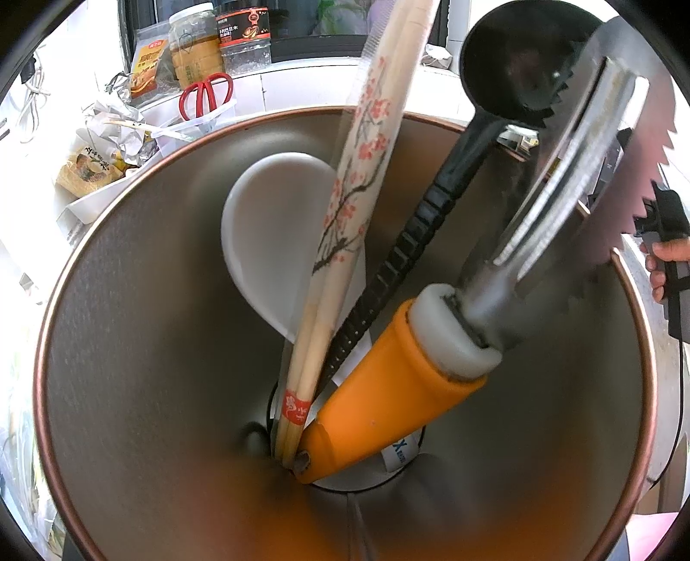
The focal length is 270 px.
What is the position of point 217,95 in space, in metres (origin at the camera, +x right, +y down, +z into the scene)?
(-0.181, -0.282, 0.263)

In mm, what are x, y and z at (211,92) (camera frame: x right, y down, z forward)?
(-184, -278, 252)

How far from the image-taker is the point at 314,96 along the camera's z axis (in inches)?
11.62

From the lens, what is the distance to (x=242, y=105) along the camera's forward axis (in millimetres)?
292

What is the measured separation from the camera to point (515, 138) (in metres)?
0.316

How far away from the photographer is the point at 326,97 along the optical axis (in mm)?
299

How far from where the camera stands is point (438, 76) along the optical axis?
0.266 metres

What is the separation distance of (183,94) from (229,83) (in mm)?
76

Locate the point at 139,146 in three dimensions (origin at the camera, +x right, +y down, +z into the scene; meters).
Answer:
(-0.278, -0.199, 0.233)

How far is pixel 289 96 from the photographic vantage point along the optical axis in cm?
29.2

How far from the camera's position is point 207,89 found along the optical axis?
250mm

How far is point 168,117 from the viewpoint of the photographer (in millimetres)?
272

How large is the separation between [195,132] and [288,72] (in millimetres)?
156

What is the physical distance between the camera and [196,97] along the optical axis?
255 millimetres
